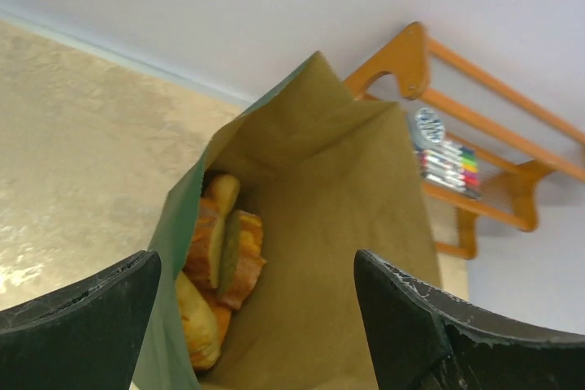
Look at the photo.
side shift to align with the bag at (331, 211)	right by 5.8 cm
the fake bread at (227, 253) offset left or right	left by 4.2 cm
